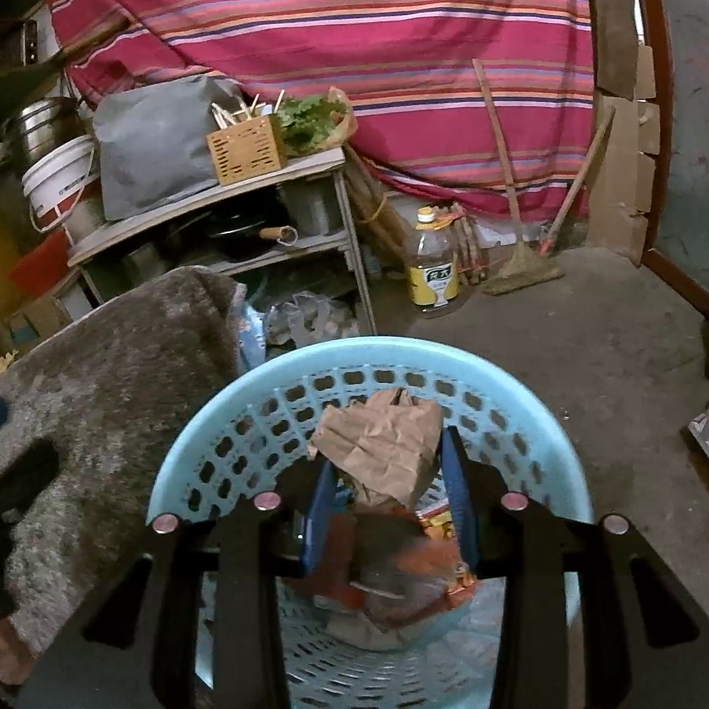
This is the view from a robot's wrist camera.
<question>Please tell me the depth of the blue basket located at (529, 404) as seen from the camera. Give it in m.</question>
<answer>0.192 m</answer>
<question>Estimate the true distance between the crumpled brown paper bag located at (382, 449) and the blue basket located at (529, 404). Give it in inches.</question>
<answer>4.7 in</answer>
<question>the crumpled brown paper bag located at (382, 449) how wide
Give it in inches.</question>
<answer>1.7 in</answer>
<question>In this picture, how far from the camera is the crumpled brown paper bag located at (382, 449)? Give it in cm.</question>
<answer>10.9 cm</answer>
